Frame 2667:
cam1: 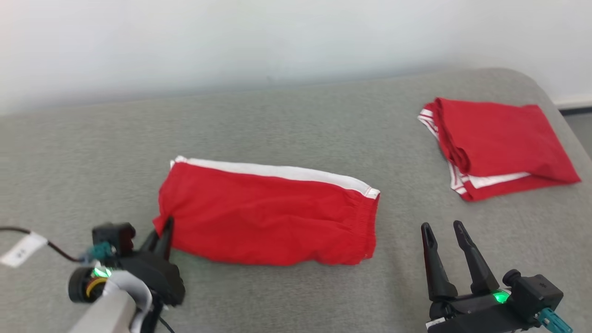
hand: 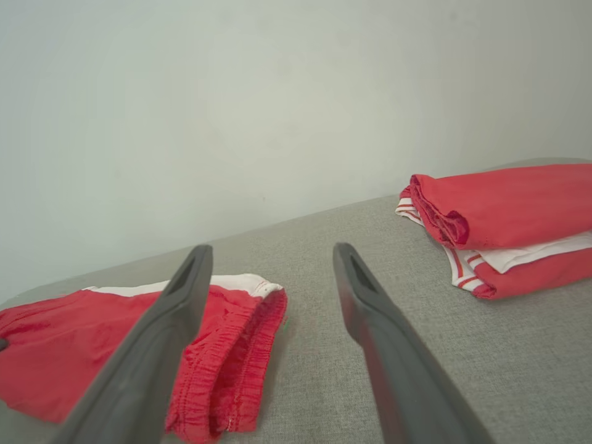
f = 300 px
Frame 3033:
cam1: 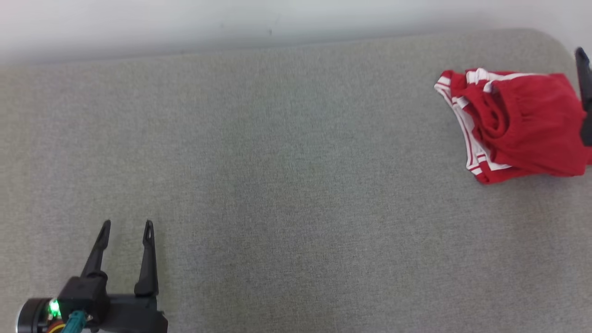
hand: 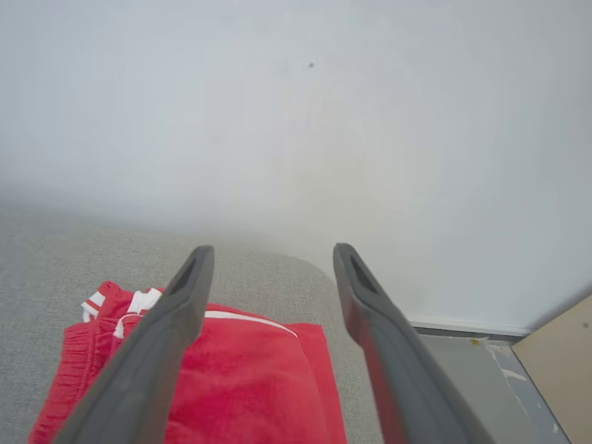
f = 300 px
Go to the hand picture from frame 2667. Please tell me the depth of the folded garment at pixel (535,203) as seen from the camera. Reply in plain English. It's 0.260 m away.
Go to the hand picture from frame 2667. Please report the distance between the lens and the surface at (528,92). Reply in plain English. Maybe 0.527 m.
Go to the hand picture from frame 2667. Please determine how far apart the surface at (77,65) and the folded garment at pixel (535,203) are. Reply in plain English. Close to 0.722 m.
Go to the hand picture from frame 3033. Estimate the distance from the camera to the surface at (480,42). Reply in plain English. Around 0.384 m.
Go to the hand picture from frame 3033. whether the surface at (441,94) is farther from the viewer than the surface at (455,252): No.
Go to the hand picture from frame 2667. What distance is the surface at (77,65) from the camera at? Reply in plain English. Approximately 0.545 m.
